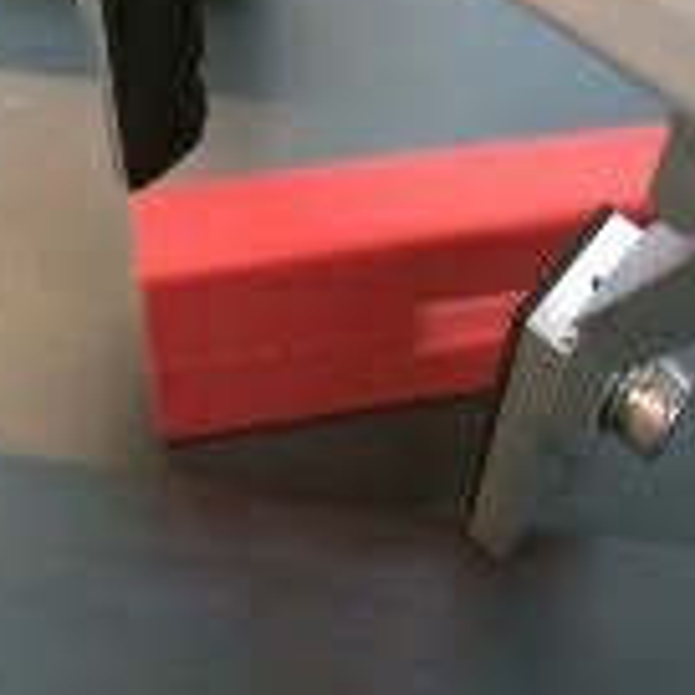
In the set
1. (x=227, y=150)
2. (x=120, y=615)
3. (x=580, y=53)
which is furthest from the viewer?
(x=580, y=53)

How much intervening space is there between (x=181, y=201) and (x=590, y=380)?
2.76 inches

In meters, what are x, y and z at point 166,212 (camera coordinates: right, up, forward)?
(-0.031, 0.017, 0.135)

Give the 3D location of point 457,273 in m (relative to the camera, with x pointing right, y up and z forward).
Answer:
(0.019, 0.010, 0.146)

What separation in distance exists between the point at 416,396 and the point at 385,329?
0.069 feet

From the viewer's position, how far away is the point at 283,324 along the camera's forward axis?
14.5cm

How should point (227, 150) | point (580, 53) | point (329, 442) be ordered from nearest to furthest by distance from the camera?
point (329, 442), point (227, 150), point (580, 53)

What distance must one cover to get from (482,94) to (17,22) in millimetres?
125

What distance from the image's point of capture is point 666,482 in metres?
0.169

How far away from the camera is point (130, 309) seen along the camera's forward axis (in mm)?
176

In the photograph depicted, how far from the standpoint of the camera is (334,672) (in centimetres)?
9.6

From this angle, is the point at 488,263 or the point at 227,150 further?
the point at 227,150

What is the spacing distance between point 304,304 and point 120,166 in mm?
50

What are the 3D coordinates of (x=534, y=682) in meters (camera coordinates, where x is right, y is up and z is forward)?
(0.024, -0.032, 0.101)

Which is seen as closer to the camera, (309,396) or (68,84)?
(309,396)

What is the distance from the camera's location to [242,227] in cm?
13.6

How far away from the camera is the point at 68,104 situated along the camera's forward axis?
203mm

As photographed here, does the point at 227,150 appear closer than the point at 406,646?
No

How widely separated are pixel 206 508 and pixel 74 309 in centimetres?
5.9

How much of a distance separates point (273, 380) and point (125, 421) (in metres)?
0.034

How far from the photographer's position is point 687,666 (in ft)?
0.362

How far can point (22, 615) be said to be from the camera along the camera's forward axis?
0.096m

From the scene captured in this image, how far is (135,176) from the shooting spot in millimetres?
165
